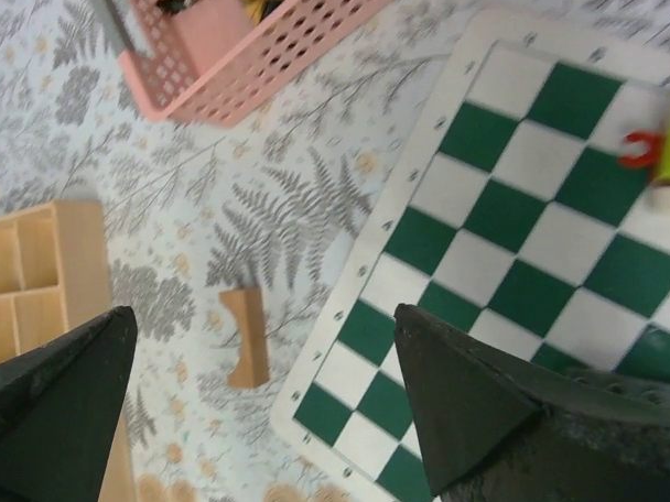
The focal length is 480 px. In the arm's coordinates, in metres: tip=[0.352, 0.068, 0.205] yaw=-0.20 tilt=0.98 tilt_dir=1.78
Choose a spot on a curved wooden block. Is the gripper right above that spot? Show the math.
Curved wooden block: at (240, 301)
Going straight down, the gripper lands at: (416, 281)
Error right in the picture: about -0.125 m
Error up in the picture: about -0.017 m
Picture right, in the arm's axes = (cos(yaw), sin(yaw)) = (cos(-0.20), sin(-0.20)) = (0.980, -0.199)
Picture up, in the arm's axes = (-sin(yaw), cos(yaw)) = (0.199, 0.980)
Move = error right * picture right + error up * picture up = -0.125 * (0.980, -0.199) + (-0.017) * (0.199, 0.980) = (-0.126, 0.008) m
Target = tip + move = (0.352, 0.068) + (-0.126, 0.008) = (0.226, 0.076) m
Distance to move = sqrt((-0.126)^2 + 0.008^2) = 0.126 m
Lined up (within 0.02 m)? 0.126 >= 0.02, so no
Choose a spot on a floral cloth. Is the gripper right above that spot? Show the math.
Floral cloth: at (237, 204)
Going straight down, the gripper lands at: (416, 281)
Error right in the picture: about -0.144 m
Error up in the picture: about 0.060 m
Picture right, in the arm's axes = (cos(yaw), sin(yaw)) = (cos(-0.20), sin(-0.20)) = (0.980, -0.199)
Picture up, in the arm's axes = (-sin(yaw), cos(yaw)) = (0.199, 0.980)
Move = error right * picture right + error up * picture up = -0.144 * (0.980, -0.199) + 0.060 * (0.199, 0.980) = (-0.129, 0.087) m
Target = tip + move = (0.352, 0.068) + (-0.129, 0.087) = (0.223, 0.155) m
Distance to move = sqrt((-0.129)^2 + 0.087^2) = 0.156 m
Lined up (within 0.02 m)? 0.156 >= 0.02, so no
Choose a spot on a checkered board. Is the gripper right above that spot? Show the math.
Checkered board: at (514, 239)
Going straight down, the gripper lands at: (416, 281)
Error right in the picture: about 0.060 m
Error up in the picture: about 0.028 m
Picture right, in the arm's axes = (cos(yaw), sin(yaw)) = (cos(-0.20), sin(-0.20)) = (0.980, -0.199)
Picture up, in the arm's axes = (-sin(yaw), cos(yaw)) = (0.199, 0.980)
Move = error right * picture right + error up * picture up = 0.060 * (0.980, -0.199) + 0.028 * (0.199, 0.980) = (0.064, 0.015) m
Target = tip + move = (0.352, 0.068) + (0.064, 0.015) = (0.416, 0.083) m
Distance to move = sqrt(0.064^2 + 0.015^2) = 0.066 m
Lined up (within 0.02 m)? 0.066 >= 0.02, so no
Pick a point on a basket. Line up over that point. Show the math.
Basket: at (225, 61)
Going straight down, the gripper lands at: (416, 281)
Error right in the picture: about -0.094 m
Error up in the picture: about 0.138 m
Picture right, in the arm's axes = (cos(yaw), sin(yaw)) = (cos(-0.20), sin(-0.20)) = (0.980, -0.199)
Picture up, in the arm's axes = (-sin(yaw), cos(yaw)) = (0.199, 0.980)
Move = error right * picture right + error up * picture up = -0.094 * (0.980, -0.199) + 0.138 * (0.199, 0.980) = (-0.065, 0.154) m
Target = tip + move = (0.352, 0.068) + (-0.065, 0.154) = (0.287, 0.222) m
Distance to move = sqrt((-0.065)^2 + 0.154^2) = 0.167 m
Lined up before moving (within 0.02 m)? 0.167 >= 0.02, so no
